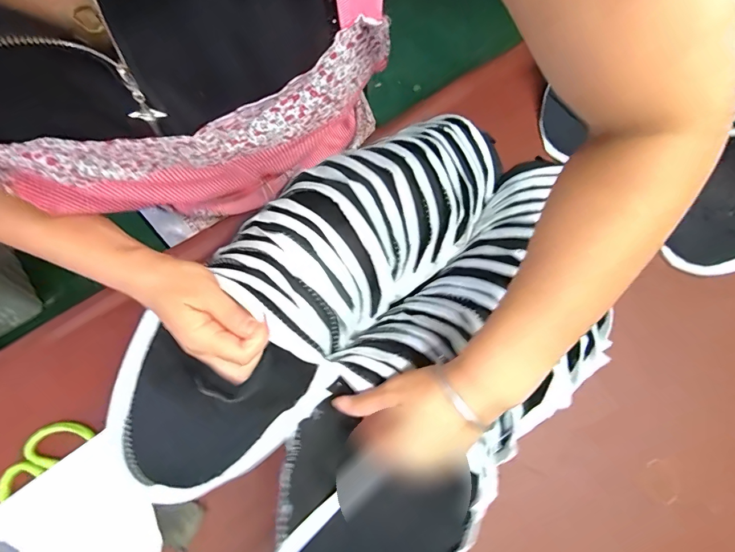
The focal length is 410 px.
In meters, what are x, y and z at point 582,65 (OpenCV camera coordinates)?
(0.117, -0.114, 0.221)

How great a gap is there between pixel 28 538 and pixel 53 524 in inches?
0.99

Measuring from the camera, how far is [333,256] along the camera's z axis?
1.375 ft

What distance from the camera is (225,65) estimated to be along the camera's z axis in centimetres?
21.5

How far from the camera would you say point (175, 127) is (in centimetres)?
23.8

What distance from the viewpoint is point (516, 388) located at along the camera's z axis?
0.968ft

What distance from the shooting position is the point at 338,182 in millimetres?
442

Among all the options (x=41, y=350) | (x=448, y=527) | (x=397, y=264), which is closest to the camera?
(x=448, y=527)

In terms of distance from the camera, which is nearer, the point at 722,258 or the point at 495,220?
the point at 495,220

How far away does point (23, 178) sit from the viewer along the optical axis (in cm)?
27.7

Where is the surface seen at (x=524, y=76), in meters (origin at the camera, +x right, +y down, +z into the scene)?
(0.273, -0.346, 0.705)

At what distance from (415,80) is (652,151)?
5.039 feet

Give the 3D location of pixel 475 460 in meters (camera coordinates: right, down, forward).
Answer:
(0.094, 0.160, 0.352)

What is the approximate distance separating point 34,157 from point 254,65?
144 millimetres

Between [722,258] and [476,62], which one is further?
[476,62]

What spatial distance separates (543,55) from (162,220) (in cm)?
55.8

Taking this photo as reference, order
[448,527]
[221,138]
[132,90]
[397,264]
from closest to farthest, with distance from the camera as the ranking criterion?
[132,90], [221,138], [448,527], [397,264]

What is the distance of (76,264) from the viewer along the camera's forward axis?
0.355m

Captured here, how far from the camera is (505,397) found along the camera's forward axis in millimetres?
302

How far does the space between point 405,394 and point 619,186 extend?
218 millimetres

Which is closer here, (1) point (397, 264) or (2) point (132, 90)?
(2) point (132, 90)

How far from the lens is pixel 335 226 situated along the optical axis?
1.376 feet

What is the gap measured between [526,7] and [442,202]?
265 mm
